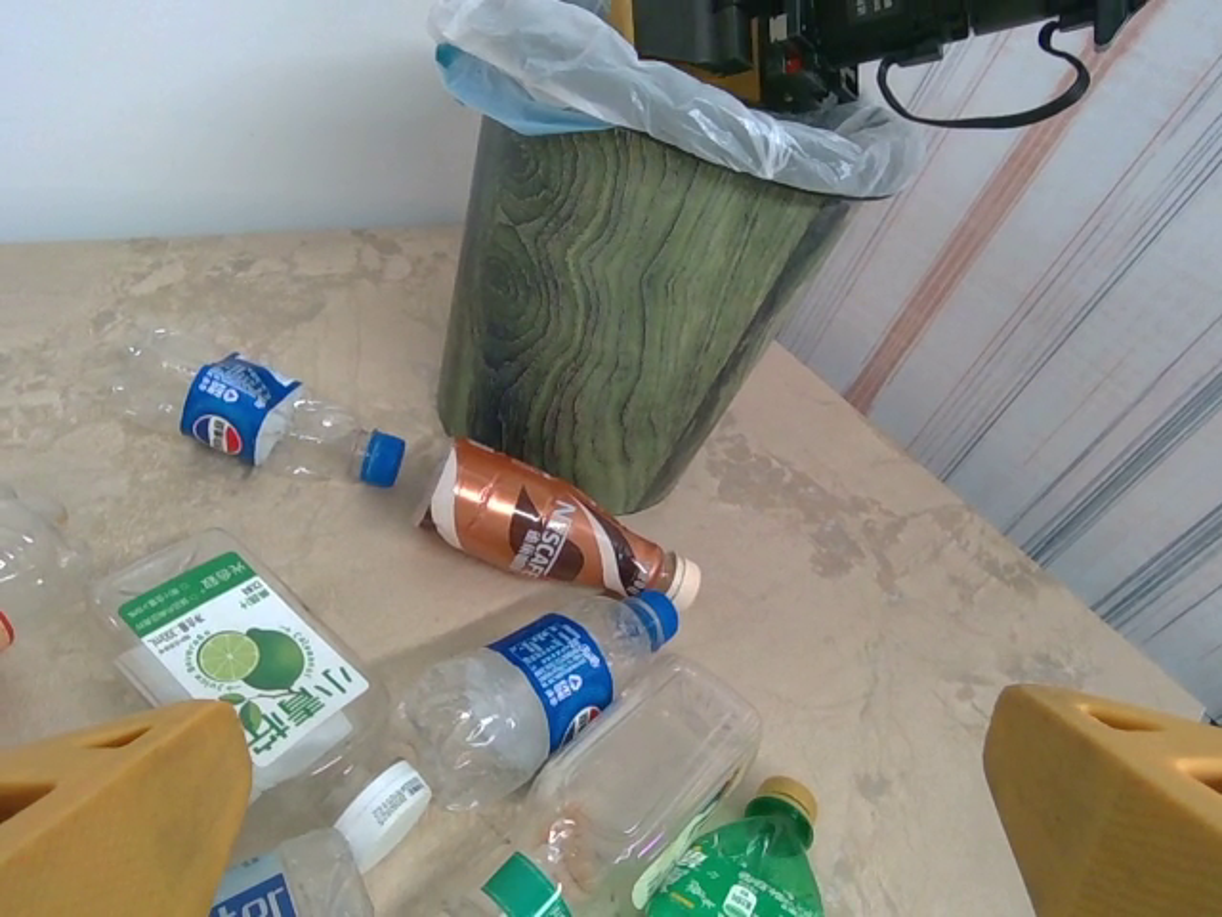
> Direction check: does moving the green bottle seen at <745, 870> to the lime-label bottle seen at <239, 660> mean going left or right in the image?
left
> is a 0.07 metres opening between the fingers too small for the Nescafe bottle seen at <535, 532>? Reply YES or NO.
NO.
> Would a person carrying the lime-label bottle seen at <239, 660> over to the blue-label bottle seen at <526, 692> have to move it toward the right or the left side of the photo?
right
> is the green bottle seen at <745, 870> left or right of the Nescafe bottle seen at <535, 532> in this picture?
right
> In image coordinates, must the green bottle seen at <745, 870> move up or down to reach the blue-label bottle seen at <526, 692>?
up
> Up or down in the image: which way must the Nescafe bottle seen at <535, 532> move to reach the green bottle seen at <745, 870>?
down
